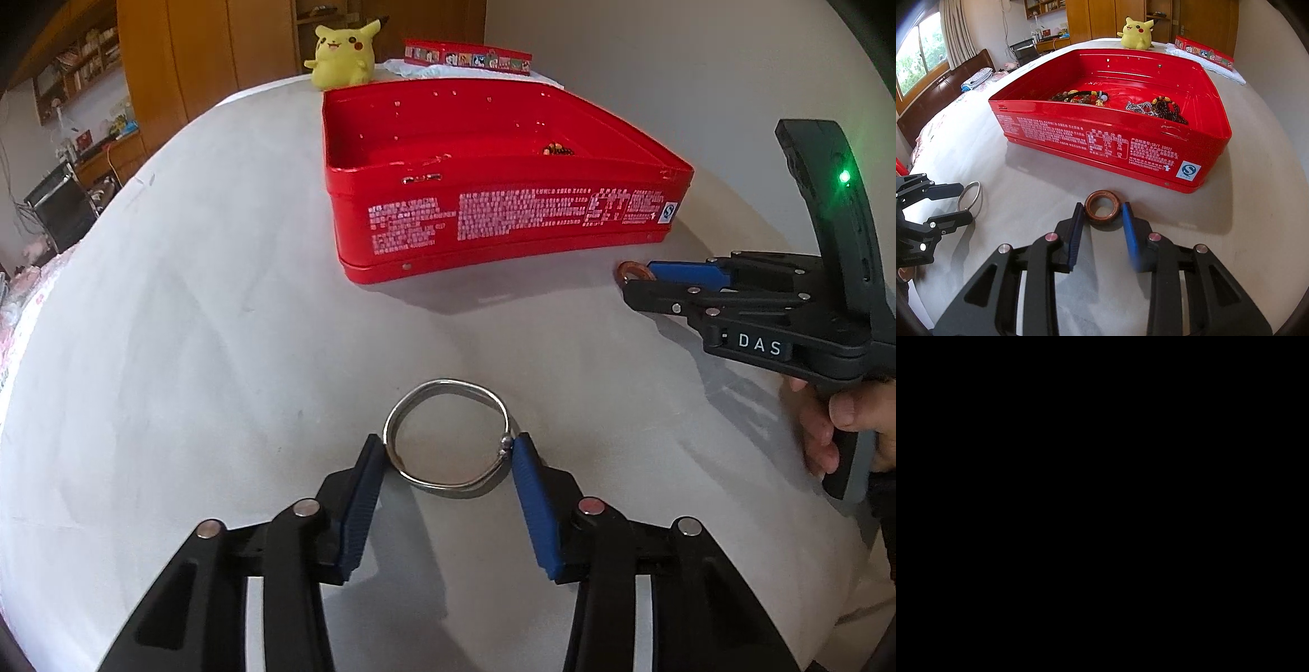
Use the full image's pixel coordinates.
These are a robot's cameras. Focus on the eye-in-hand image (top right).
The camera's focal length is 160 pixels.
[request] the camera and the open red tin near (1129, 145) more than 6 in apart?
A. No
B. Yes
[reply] A.
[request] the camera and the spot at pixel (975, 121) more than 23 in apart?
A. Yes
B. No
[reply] B.
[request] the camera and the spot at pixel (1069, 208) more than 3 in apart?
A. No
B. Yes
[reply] B.
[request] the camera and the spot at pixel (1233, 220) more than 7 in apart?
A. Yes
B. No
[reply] B.
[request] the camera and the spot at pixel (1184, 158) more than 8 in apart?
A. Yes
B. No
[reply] B.
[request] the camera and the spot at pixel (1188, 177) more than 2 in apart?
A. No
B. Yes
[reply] B.
